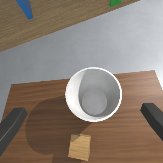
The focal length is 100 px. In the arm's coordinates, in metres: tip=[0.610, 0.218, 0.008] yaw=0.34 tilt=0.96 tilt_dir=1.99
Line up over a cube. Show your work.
Cube: at (80, 146)
Where the gripper would land if lowered straight down: (90, 117)
Offset right in the picture: about -0.023 m
Offset up in the picture: about -0.046 m
Picture right, in the arm's axes = (cos(yaw), sin(yaw)) = (cos(0.34), sin(0.34)) = (0.943, 0.333)
Picture up, in the arm's axes = (-sin(yaw), cos(yaw)) = (-0.333, 0.943)
Move = offset right * picture right + offset up * picture up = -0.023 * (0.943, 0.333) + (-0.046) * (-0.333, 0.943) = (-0.006, -0.051) m
Target = tip + move = (0.610, 0.218) + (-0.006, -0.051) = (0.604, 0.167) m
Distance to move = sqrt((-0.006)^2 + (-0.051)^2) = 0.051 m
Already lined up (within 0.02 m)? 0.051 >= 0.02, so no
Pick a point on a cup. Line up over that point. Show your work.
Cup: at (93, 94)
Where the gripper would land if lowered straight down: (90, 117)
Offset right in the picture: about 0.009 m
Offset up in the picture: about 0.052 m
Picture right, in the arm's axes = (cos(yaw), sin(yaw)) = (cos(0.34), sin(0.34)) = (0.943, 0.333)
Picture up, in the arm's axes = (-sin(yaw), cos(yaw)) = (-0.333, 0.943)
Move = offset right * picture right + offset up * picture up = 0.009 * (0.943, 0.333) + 0.052 * (-0.333, 0.943) = (-0.009, 0.052) m
Target = tip + move = (0.610, 0.218) + (-0.009, 0.052) = (0.601, 0.270) m
Distance to move = sqrt((-0.009)^2 + 0.052^2) = 0.053 m
Already lined up (within 0.02 m)? 0.053 >= 0.02, so no
